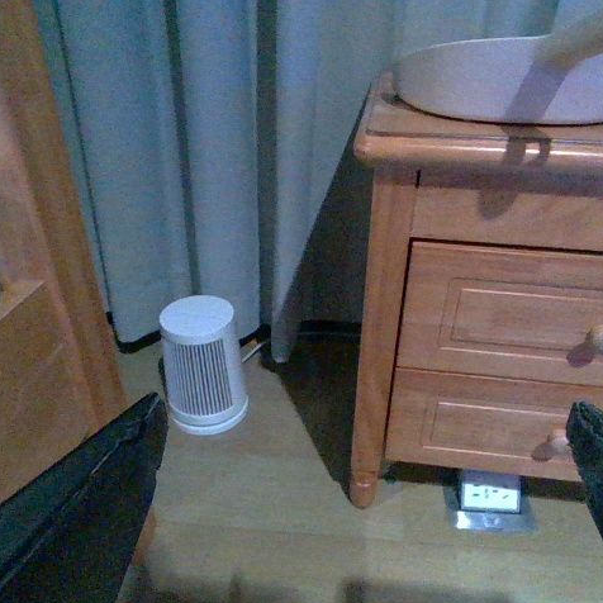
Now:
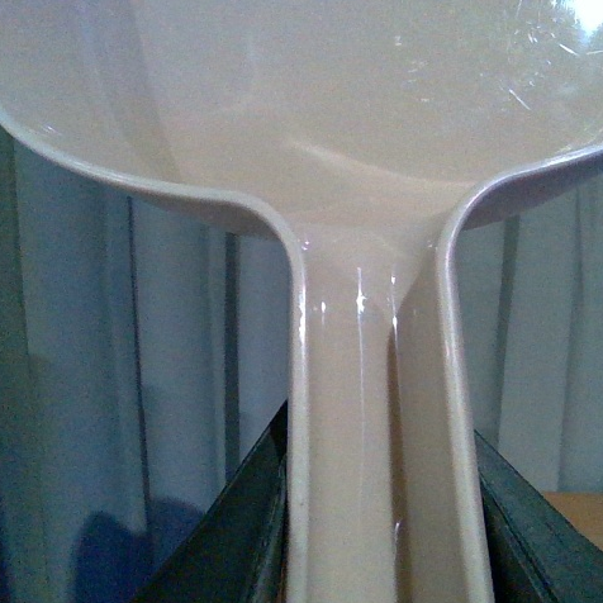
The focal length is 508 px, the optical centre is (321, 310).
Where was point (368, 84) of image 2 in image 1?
out of view
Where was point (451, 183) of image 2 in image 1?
out of view
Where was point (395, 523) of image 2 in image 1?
moved
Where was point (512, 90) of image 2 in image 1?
out of view
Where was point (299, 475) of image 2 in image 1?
moved
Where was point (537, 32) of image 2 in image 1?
out of view
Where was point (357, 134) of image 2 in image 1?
out of view
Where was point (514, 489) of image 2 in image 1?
on the gripper
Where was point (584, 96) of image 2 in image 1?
out of view
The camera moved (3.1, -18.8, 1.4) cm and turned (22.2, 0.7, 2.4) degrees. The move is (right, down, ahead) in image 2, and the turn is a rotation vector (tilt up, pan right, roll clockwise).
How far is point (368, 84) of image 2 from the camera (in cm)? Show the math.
Match in image 1: out of view, so can't triangulate
Depth ≈ 16.6 cm
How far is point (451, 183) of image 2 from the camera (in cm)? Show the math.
Match in image 1: out of view, so can't triangulate
Depth ≈ 15.7 cm
